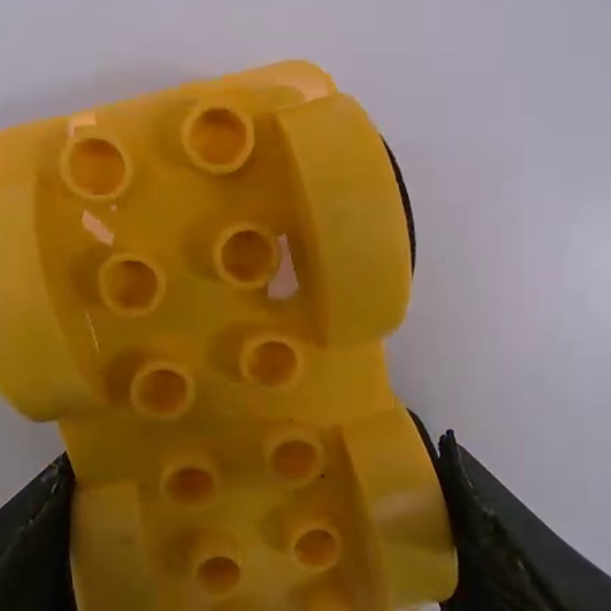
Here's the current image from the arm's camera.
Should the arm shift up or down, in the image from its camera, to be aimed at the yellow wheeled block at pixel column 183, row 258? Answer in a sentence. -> It's up.
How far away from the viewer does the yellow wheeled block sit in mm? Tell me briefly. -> Estimated at 67 millimetres.
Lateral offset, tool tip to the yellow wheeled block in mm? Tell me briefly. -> Estimate: 7 millimetres to the left.
